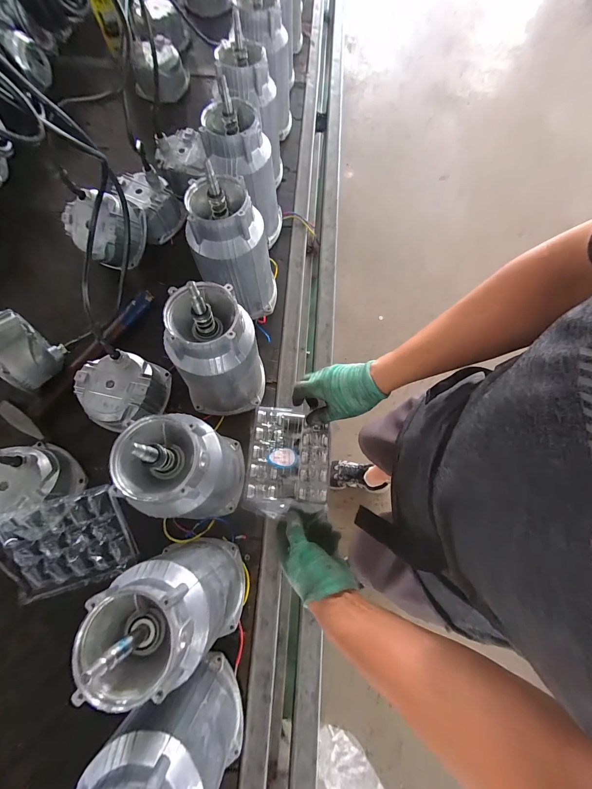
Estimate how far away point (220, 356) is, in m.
0.427
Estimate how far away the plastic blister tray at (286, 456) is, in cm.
51.4
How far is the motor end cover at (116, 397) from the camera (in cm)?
53.2
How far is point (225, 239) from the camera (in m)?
0.484
